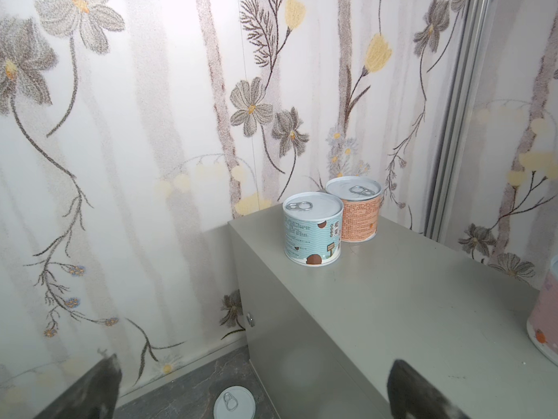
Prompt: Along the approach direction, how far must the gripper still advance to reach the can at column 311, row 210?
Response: 236 millimeters

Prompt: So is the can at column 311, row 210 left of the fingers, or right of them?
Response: right

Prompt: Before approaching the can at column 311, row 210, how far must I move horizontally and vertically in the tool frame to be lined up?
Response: right by 77 millimeters and down by 58 millimeters

